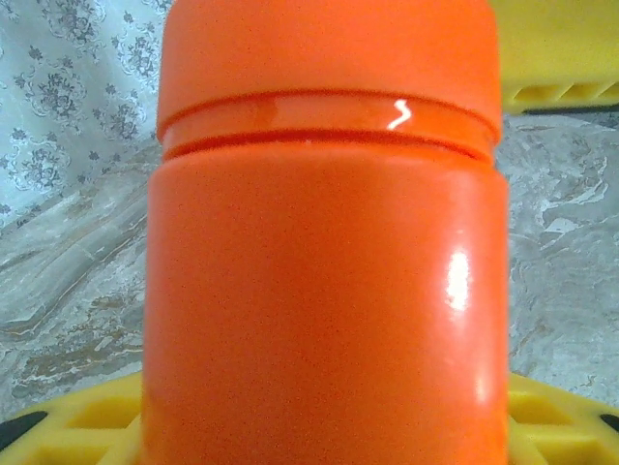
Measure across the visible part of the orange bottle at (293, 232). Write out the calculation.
Actual span ≈ 5.1 cm
Edge pixels: (148, 232), (506, 232)
Span in pixels = 506 - 148 = 358 px
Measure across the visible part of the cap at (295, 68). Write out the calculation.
Actual span ≈ 4.8 cm
Edge pixels: (162, 68), (498, 68)
Span in pixels = 498 - 162 = 336 px
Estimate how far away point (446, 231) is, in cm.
4.6
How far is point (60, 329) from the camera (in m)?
0.337
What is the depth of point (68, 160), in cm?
46.2
